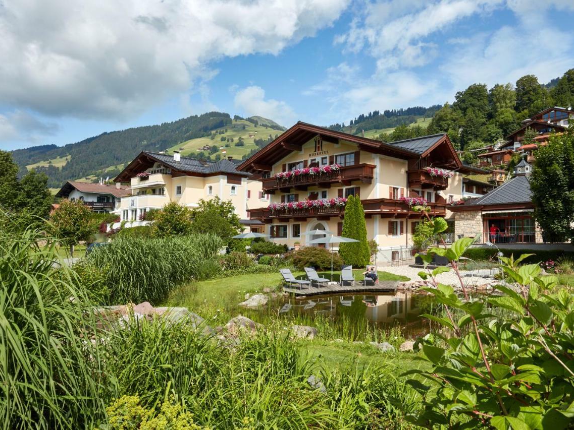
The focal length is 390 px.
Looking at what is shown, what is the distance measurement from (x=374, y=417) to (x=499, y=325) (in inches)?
84.4

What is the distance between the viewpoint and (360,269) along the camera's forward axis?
21.3m

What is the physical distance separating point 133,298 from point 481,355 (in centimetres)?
1101

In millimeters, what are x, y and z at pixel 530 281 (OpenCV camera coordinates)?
(886, 241, 1409)

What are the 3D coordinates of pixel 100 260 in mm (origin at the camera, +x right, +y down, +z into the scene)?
(-5285, 1288, 11070)

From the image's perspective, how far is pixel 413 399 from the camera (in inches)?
136

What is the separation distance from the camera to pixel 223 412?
2.97 metres

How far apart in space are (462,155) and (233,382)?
2705 inches

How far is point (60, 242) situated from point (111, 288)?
8.31 metres

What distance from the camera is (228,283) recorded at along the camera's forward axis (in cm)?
1605

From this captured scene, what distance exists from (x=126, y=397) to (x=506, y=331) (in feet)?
7.17

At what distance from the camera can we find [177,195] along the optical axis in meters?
41.9

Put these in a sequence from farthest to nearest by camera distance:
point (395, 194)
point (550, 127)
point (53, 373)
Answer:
1. point (550, 127)
2. point (395, 194)
3. point (53, 373)

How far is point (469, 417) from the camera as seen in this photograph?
3.55m

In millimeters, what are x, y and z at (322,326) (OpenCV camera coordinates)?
(795, 2472, 8612)

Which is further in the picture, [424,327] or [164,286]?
[164,286]

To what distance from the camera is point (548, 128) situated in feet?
200

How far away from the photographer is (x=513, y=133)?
61.9 m

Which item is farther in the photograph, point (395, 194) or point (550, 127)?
point (550, 127)

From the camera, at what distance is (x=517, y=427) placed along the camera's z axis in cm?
114

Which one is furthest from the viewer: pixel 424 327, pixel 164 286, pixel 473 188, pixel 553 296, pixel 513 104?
pixel 513 104

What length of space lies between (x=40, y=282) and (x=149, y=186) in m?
43.0

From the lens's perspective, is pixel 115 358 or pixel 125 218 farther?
pixel 125 218
